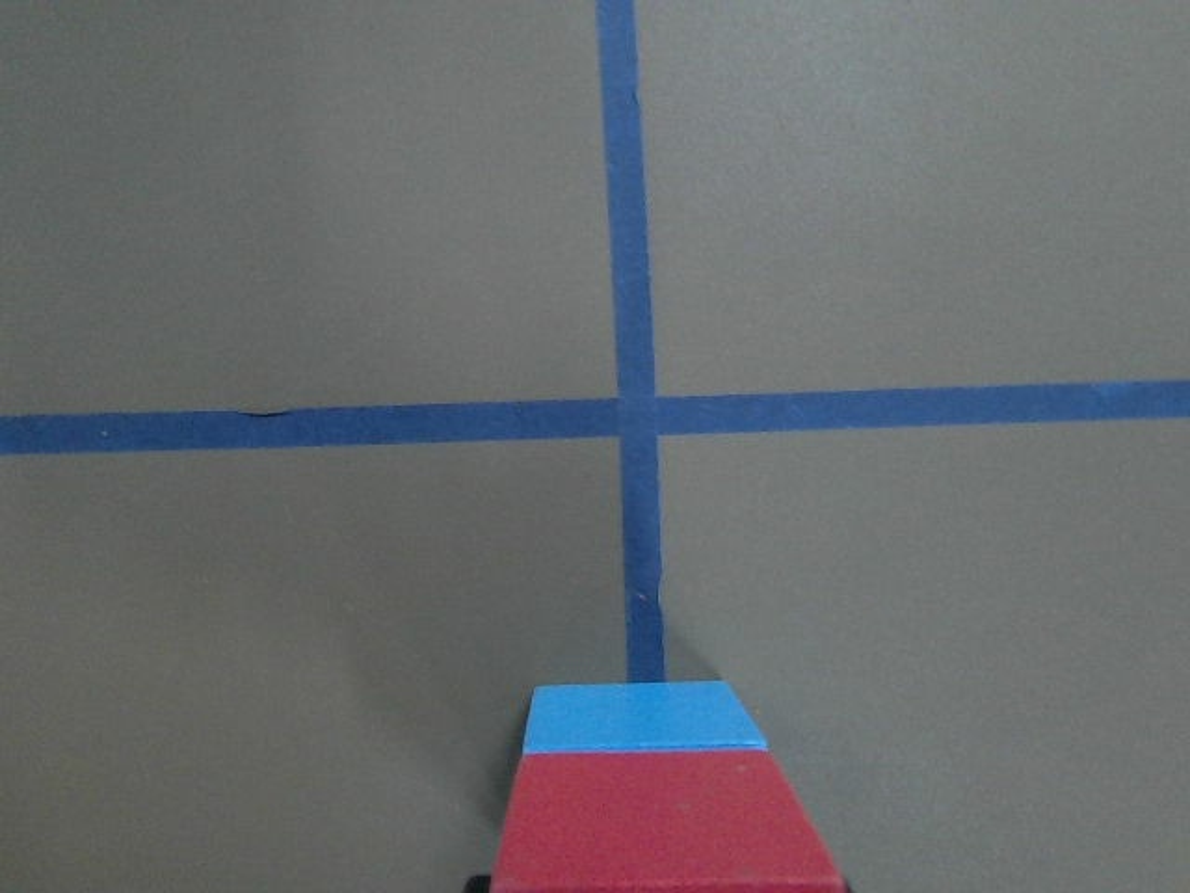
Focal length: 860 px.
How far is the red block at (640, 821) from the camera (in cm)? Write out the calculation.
Physical size ~ 5.1 cm
Edge pixels: (506, 821), (809, 821)
Apparent size = 809 - 506 = 303 px
Depth = focal length * physical size / apparent size = 860 * 5.1 / 303 = 14.5 cm
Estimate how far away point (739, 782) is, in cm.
15.9
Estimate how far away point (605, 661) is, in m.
0.224
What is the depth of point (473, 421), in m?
0.223
